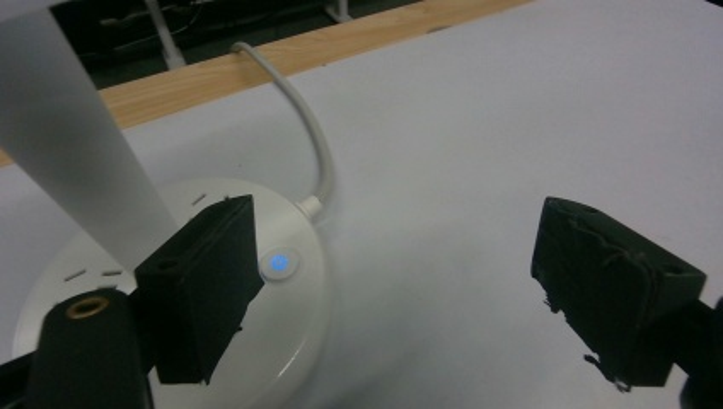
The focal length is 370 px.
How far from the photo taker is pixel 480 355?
0.158 m

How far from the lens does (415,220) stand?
0.203 metres

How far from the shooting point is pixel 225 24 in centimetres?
163.7

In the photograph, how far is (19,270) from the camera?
18.4cm

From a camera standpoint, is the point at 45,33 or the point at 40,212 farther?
the point at 40,212

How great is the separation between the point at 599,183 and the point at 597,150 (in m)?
0.031

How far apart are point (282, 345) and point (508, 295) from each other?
0.353 feet

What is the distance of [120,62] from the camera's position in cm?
148.1

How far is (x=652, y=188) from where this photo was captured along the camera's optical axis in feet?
0.719

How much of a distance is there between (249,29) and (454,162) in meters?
1.700

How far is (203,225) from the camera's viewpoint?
0.273 feet

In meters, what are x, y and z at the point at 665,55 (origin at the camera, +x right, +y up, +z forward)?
(0.262, 0.129, 0.316)

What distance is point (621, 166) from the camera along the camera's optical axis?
0.231 m

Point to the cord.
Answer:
[311, 128]

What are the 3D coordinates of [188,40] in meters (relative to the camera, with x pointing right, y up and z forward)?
(-0.749, 0.713, 1.589)

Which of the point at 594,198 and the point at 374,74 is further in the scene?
the point at 374,74

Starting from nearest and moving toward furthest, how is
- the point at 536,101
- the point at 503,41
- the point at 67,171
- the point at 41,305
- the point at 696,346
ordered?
the point at 696,346 < the point at 67,171 < the point at 41,305 < the point at 536,101 < the point at 503,41

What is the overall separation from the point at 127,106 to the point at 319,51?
0.171 metres
